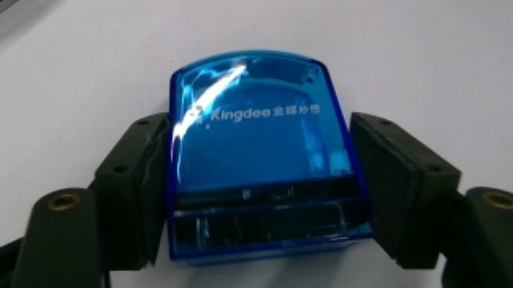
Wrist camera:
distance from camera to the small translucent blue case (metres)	0.081
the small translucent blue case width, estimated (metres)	0.047
